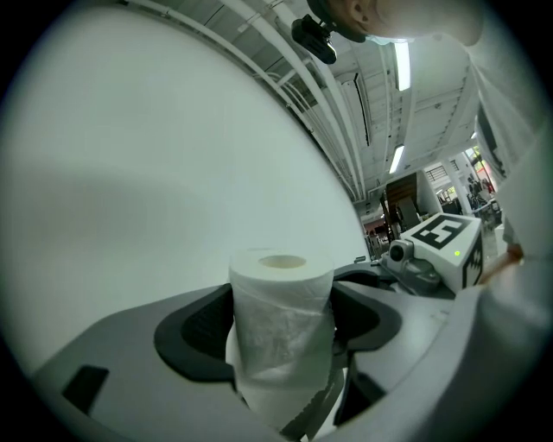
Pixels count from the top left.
The spot at (x=363, y=122) closer than 90 cm to the lens? Reply YES or NO. NO
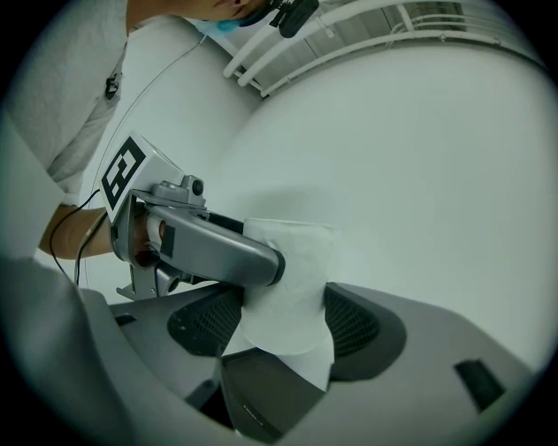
The roll at (x=288, y=278) closer than 15 cm to the lens? Reply YES or NO. YES
